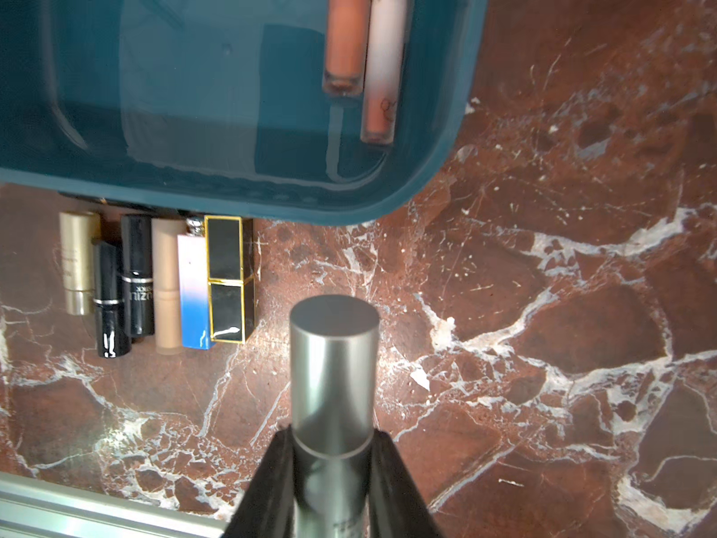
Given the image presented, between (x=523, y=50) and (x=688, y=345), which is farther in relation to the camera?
(x=688, y=345)

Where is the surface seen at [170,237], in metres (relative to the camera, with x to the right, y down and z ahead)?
(-0.118, -0.018, 0.178)

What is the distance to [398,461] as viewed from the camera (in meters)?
0.077

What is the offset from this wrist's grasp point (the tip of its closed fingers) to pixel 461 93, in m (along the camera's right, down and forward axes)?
(0.047, -0.113, 0.024)

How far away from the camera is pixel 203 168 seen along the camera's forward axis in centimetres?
18.1

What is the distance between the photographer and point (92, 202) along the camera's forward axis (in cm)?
18.9

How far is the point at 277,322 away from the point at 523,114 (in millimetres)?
192

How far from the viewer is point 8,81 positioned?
150mm

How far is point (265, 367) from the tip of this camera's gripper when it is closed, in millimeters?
133

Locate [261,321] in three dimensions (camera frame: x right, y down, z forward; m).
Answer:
(-0.068, 0.034, 0.206)

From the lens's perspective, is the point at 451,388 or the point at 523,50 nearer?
the point at 523,50

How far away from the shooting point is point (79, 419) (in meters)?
0.221

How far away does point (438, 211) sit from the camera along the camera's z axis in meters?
0.193

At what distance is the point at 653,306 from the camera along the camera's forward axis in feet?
0.677

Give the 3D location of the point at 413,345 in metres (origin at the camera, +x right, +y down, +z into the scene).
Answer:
(0.036, 0.049, 0.210)

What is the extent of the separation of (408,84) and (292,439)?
6.76 inches

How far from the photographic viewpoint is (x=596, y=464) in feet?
0.749

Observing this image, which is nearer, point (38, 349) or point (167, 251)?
point (167, 251)

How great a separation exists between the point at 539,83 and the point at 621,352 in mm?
166

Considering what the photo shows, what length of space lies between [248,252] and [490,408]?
0.630 feet

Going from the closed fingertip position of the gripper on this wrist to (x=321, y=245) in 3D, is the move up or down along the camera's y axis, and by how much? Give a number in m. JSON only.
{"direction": "up", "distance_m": 0.065}

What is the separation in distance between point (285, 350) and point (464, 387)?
127 mm

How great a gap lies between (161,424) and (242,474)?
0.073 meters

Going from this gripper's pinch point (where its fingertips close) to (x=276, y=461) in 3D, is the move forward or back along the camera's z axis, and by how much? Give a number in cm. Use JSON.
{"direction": "back", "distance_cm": 2.0}

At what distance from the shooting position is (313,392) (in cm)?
7.2
